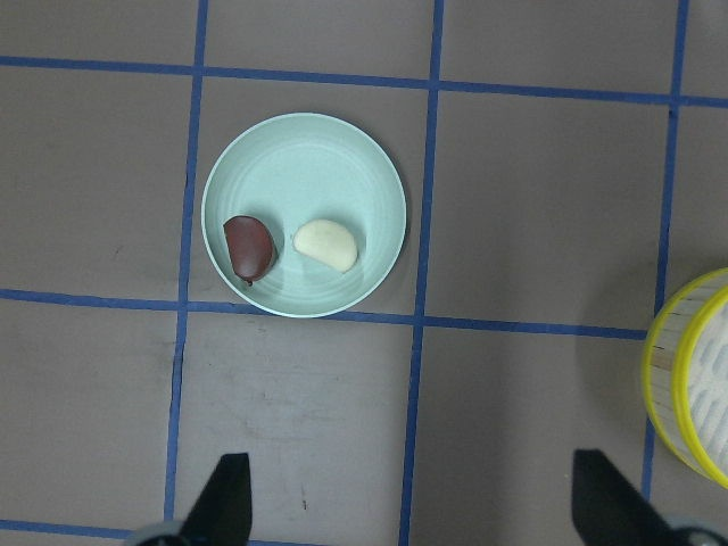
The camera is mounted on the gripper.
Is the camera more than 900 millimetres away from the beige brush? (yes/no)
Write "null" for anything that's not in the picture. null
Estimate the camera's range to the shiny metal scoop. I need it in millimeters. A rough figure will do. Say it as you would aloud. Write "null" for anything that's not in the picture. null
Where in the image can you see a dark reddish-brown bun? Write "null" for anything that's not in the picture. <251, 249>
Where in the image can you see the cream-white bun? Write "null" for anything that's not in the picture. <327, 245>
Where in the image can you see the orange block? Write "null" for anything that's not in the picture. null
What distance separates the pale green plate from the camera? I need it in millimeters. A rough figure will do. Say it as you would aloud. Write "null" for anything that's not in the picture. Five hundred thirty-eight millimetres.
